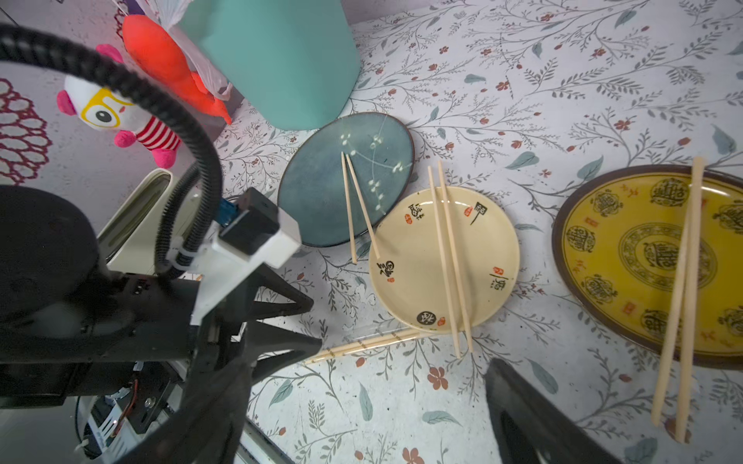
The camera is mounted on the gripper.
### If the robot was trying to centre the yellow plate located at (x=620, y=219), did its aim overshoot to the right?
no

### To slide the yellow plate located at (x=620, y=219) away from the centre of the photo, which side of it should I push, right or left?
left

